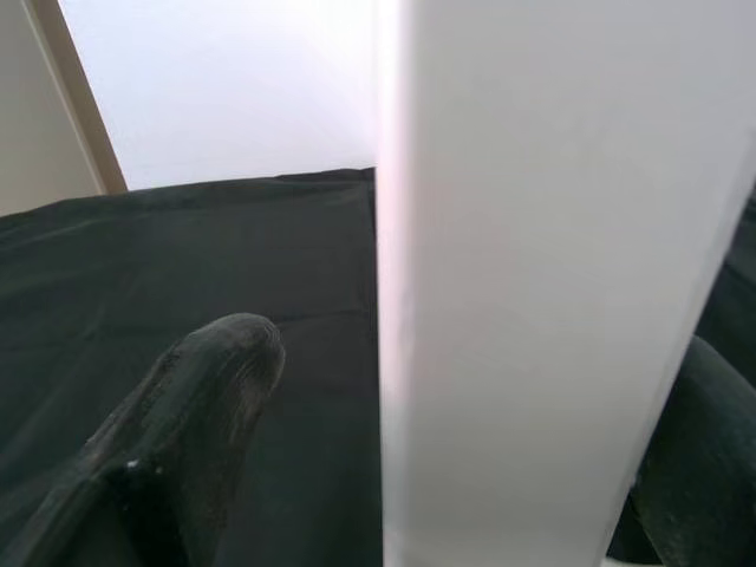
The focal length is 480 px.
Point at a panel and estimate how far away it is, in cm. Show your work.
Location: (532, 295)
Edge pixels: (378, 283), (712, 283)
Apparent size = 712 - 378 = 334 px
True size: about 4.1 cm
Distance from the camera = focal length * true size / apparent size = 480 * 4.1 / 334 = 5.9 cm
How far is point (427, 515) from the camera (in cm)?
7.7
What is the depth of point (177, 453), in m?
0.060
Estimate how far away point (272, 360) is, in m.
0.090
